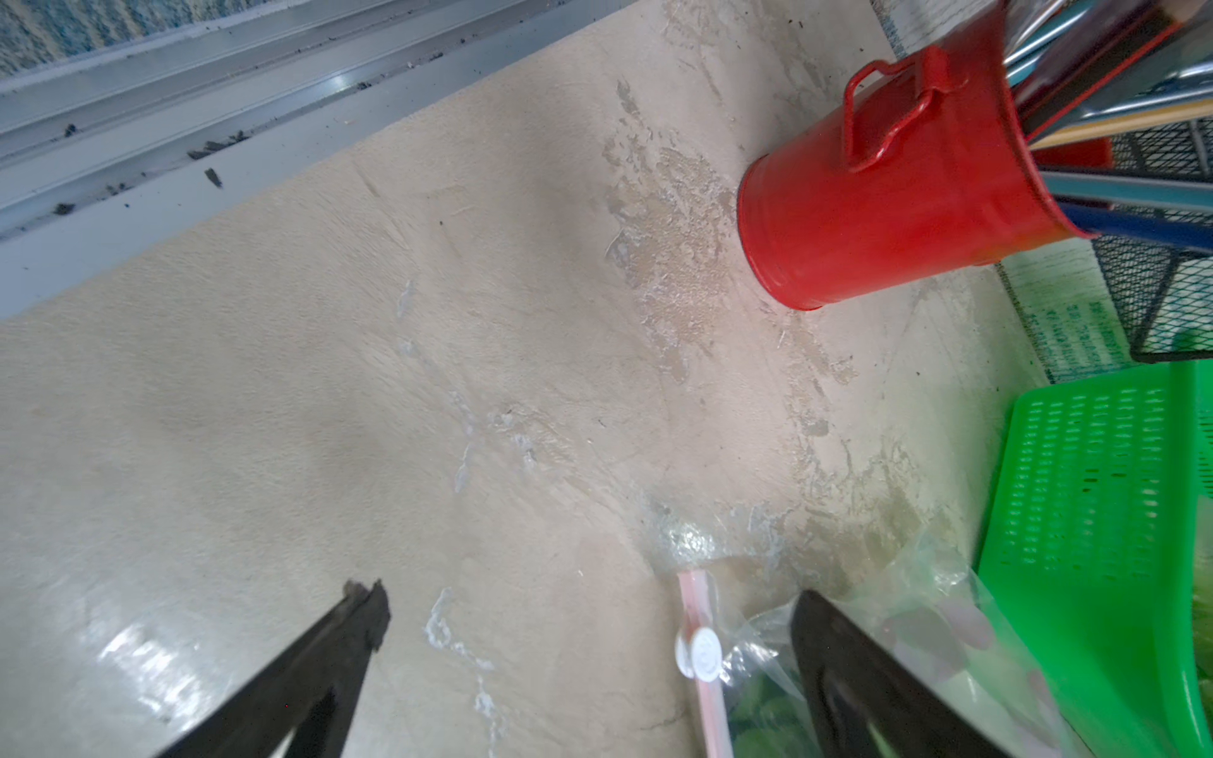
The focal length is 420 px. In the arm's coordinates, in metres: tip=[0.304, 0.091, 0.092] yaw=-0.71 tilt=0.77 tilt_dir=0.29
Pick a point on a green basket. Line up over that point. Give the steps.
Green basket: at (1084, 570)
Going straight down, the gripper lands at: (494, 537)
Error right in the picture ≈ 0.336 m
Error up in the picture ≈ -0.038 m
Picture right, in the arm's axes = (cos(yaw), sin(yaw)) = (cos(-0.71), sin(-0.71)) = (0.758, -0.652)
Picture up, in the arm's axes = (-sin(yaw), cos(yaw)) = (0.652, 0.758)
Move = error right · picture right + error up · picture up = 0.336 · (0.758, -0.652) + (-0.038) · (0.652, 0.758) = (0.230, -0.248) m
Target = tip + move = (0.304, 0.091) + (0.230, -0.248) = (0.534, -0.157) m
Distance to move = √(0.230² + (-0.248)²) = 0.338 m
Already lined up (within 0.02 m)? 0.338 ≥ 0.02, so no
